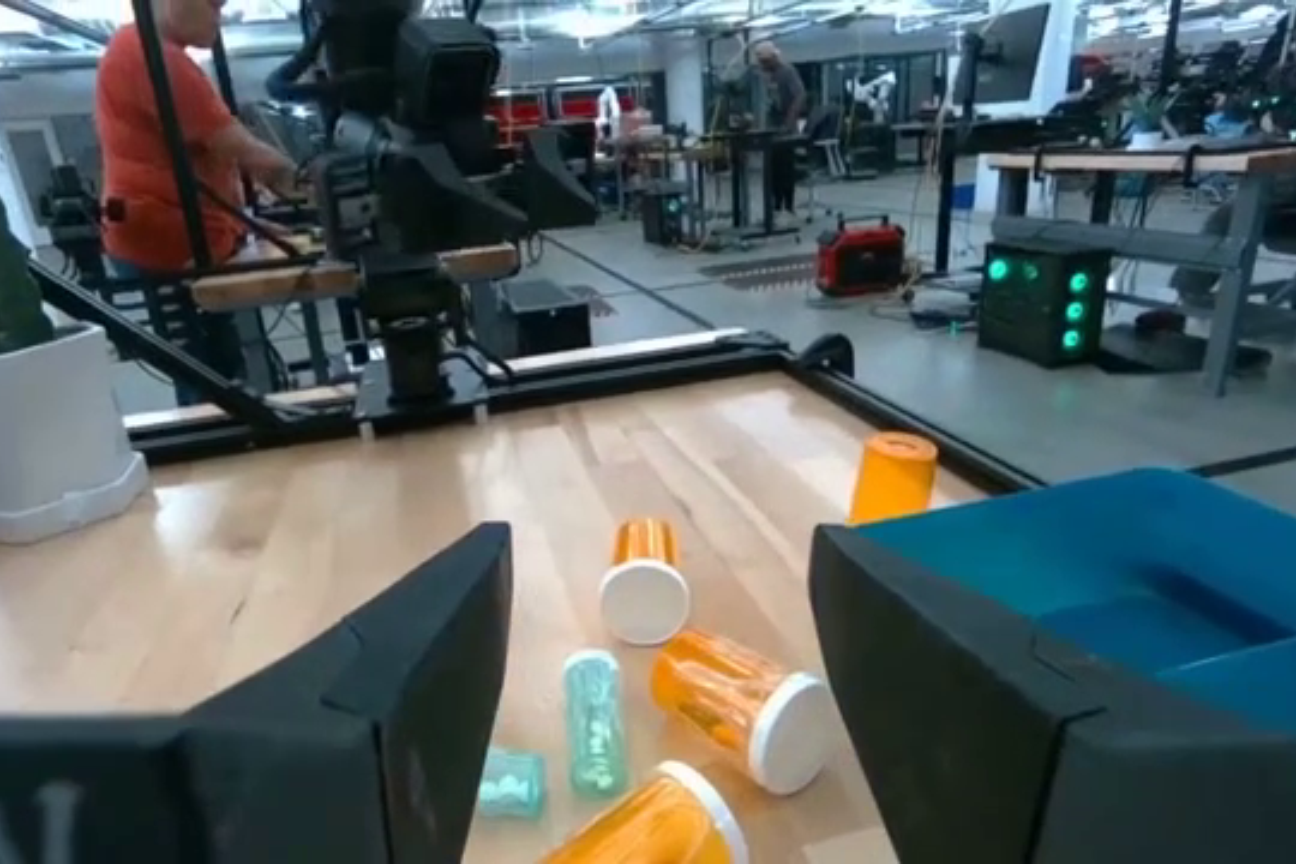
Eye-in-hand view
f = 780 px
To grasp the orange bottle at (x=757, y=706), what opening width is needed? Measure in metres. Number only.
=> 0.039
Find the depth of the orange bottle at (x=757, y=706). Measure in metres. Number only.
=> 0.295
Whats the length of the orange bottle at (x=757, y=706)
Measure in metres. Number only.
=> 0.077
